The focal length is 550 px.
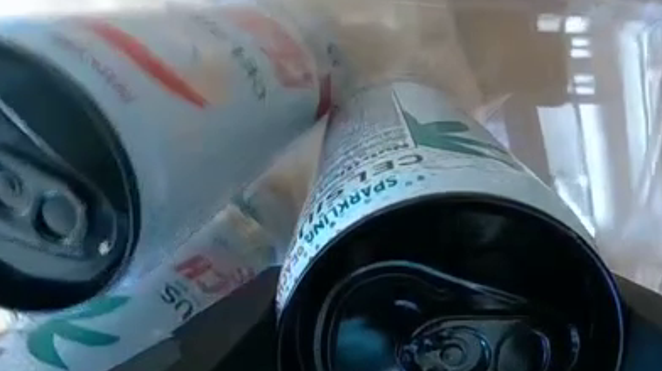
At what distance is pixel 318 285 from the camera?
0.08m

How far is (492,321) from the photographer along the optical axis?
7.7cm

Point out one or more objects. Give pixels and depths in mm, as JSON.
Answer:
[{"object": "soda can", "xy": [446, 297], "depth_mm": 78}]

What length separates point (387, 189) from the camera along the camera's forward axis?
0.267 feet

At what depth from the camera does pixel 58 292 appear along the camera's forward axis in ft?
0.35

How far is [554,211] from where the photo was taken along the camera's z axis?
7.5 cm

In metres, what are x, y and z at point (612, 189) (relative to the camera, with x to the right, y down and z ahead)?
(0.124, 0.002, 0.227)

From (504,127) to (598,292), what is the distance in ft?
0.55

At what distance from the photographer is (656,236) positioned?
0.23 meters

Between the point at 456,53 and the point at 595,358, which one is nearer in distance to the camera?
the point at 595,358

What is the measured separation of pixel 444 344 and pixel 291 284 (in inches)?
0.96

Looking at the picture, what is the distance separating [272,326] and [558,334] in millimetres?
43

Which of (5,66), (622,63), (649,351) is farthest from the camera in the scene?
(622,63)

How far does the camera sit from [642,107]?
213 millimetres

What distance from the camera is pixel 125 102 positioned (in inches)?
3.93

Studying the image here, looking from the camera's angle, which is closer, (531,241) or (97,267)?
(531,241)

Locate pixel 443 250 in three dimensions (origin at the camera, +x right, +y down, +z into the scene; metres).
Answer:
(0.016, 0.009, 0.077)
